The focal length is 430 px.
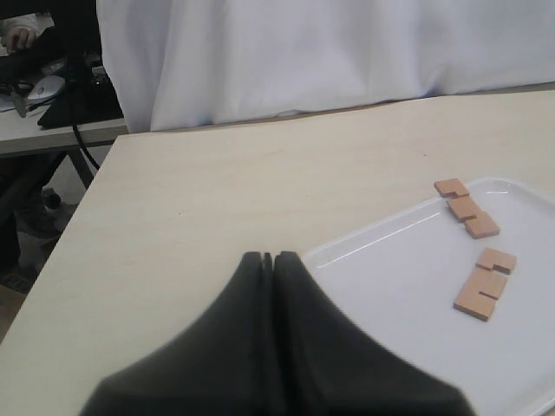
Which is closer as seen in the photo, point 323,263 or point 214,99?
point 323,263

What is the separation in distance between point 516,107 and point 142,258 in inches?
20.86

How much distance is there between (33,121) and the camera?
0.82 meters

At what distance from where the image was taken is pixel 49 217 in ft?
4.84

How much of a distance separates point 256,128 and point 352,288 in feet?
1.18

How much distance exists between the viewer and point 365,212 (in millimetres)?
444

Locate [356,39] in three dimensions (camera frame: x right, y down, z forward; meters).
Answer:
(0.116, -0.214, 0.615)

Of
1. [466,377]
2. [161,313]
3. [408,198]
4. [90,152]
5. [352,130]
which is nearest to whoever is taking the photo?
[466,377]

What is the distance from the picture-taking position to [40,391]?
317 millimetres

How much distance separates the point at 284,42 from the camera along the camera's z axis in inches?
24.17

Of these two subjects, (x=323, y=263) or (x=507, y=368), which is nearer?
(x=507, y=368)

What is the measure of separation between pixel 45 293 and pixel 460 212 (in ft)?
1.32

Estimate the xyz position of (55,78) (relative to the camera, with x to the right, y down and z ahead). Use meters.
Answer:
(-0.459, -0.229, 0.896)

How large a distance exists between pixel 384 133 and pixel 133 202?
34.1 cm

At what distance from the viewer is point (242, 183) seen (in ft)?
1.73

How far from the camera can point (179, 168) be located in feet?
1.90

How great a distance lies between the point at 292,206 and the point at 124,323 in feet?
0.67

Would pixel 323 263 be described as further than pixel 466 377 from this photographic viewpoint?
Yes

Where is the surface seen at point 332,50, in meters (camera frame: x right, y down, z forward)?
(0.083, -0.202, 0.625)

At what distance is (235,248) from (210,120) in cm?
31.9

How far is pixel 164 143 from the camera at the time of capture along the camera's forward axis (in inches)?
25.59

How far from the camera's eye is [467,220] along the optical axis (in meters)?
0.40

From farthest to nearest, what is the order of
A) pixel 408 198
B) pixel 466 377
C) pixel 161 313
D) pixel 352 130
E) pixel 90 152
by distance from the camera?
pixel 90 152 > pixel 352 130 > pixel 408 198 > pixel 161 313 > pixel 466 377
